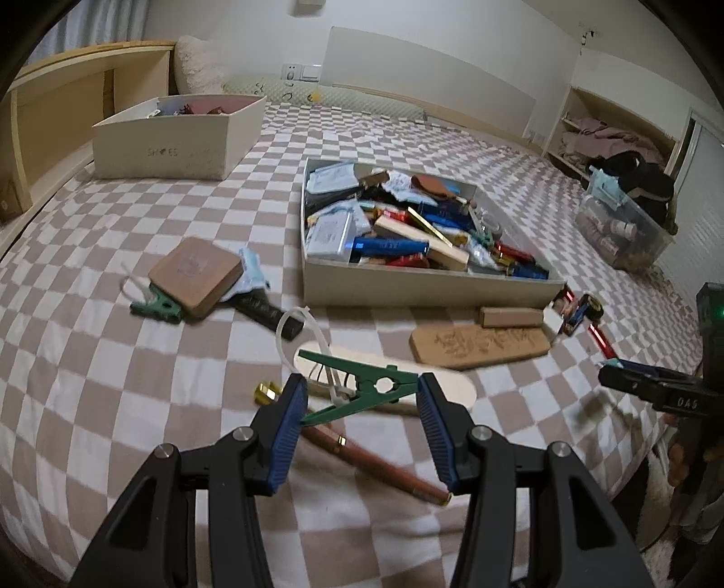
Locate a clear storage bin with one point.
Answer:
(624, 225)

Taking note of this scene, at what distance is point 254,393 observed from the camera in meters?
0.160

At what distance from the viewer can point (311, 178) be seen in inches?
14.24

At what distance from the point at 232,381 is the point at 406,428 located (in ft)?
0.397

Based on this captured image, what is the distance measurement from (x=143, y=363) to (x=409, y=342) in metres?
0.212

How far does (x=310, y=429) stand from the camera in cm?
15.1

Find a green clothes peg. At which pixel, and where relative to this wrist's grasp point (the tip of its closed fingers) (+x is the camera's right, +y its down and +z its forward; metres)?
(362, 388), offset (0.001, -0.001, -0.016)

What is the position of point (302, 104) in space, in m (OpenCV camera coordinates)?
(-0.230, -0.836, 0.887)

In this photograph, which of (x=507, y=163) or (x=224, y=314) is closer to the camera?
(x=224, y=314)

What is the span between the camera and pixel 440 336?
23.3cm

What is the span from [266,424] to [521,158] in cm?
147.5

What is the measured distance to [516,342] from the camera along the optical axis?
0.246m

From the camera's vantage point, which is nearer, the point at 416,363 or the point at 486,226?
the point at 416,363

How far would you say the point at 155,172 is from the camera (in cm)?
34.1

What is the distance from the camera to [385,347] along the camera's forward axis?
0.223 meters

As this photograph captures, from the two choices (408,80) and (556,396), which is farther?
(408,80)

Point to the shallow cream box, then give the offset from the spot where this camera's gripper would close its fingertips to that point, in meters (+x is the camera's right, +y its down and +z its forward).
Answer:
(430, 287), offset (0.064, -0.055, 0.111)

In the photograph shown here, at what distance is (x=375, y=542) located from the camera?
0.111 metres

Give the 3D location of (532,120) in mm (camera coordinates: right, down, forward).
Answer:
(1028, -1125, 1115)

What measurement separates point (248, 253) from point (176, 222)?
13.1cm

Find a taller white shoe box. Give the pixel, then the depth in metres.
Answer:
[180, 135], 0.306 metres
